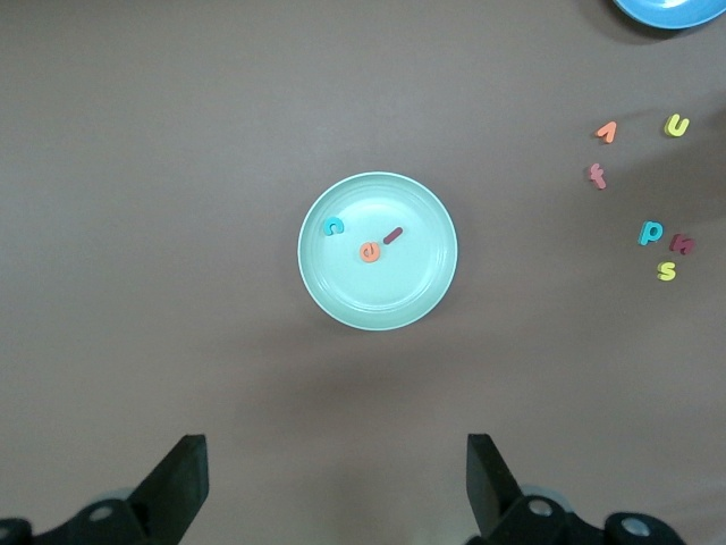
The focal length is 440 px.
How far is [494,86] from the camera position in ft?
1.780

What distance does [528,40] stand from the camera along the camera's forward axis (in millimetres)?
535

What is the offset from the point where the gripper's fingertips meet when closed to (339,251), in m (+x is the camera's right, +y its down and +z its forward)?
(-0.024, -0.095, 0.398)

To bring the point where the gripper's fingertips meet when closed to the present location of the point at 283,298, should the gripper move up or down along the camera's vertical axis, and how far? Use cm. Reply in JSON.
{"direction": "up", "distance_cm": 3.6}

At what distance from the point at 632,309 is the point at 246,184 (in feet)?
1.761

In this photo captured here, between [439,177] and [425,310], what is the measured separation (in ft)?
0.555

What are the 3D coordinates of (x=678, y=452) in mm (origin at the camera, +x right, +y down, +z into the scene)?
(448, 251, 625)

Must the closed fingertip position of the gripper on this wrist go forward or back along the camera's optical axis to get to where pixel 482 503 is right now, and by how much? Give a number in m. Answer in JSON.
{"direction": "back", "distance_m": 0.034}

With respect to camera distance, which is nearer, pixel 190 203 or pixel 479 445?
pixel 479 445

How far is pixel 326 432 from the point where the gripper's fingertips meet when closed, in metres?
0.468

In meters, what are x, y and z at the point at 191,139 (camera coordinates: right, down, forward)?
(-0.217, -0.171, 0.541)

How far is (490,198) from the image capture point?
22.18 inches

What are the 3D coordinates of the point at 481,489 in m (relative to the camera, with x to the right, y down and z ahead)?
(0.034, 0.064, 0.131)

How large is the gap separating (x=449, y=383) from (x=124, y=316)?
17.39 inches

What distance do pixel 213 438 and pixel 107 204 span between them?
1.109 feet

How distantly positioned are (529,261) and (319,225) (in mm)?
278

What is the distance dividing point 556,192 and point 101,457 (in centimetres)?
70.8

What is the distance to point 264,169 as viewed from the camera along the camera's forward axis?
1.802ft

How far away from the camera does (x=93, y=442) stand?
0.597m

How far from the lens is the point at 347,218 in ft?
1.825

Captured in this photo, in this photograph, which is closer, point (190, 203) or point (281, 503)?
point (190, 203)

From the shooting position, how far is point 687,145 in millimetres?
560

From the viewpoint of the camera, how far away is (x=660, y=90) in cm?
54.9

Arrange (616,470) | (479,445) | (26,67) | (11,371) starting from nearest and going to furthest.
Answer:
(479,445) → (26,67) → (11,371) → (616,470)

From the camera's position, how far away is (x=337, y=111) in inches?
21.32

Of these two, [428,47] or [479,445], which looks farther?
[428,47]

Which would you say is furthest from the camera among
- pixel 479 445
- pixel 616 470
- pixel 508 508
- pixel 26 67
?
pixel 616 470
